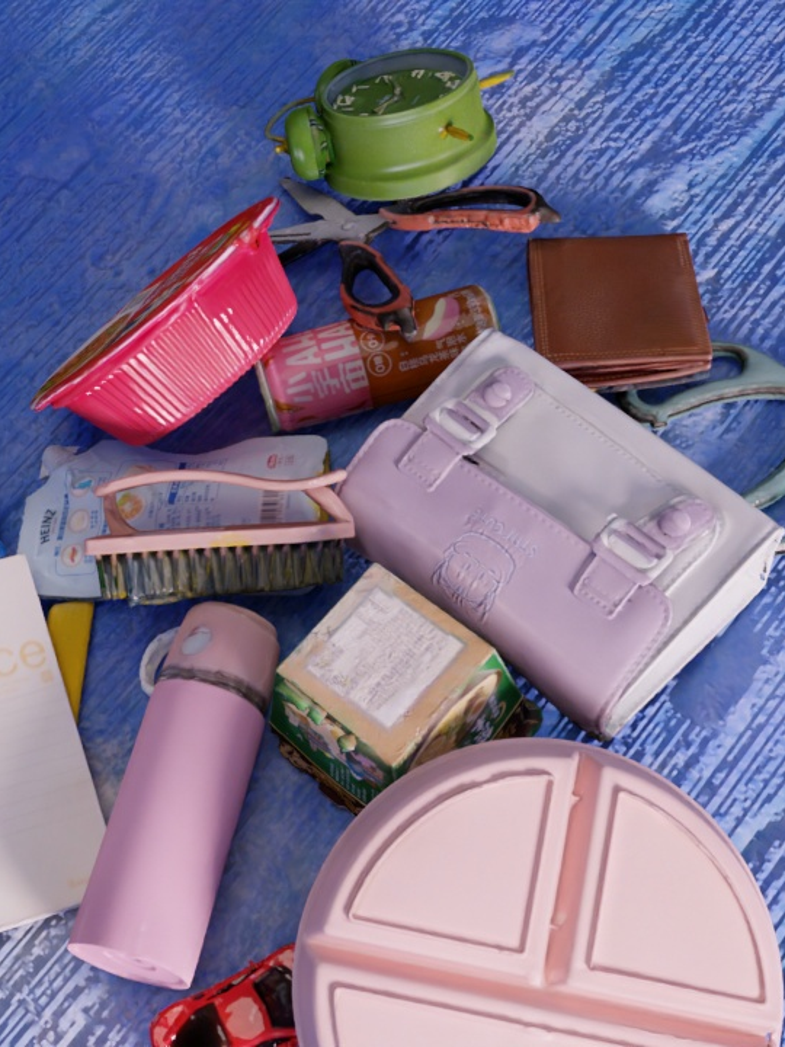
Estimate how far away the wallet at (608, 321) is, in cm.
81.0
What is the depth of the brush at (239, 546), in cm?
73.7
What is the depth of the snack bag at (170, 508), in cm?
80.6
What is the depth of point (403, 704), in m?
0.638
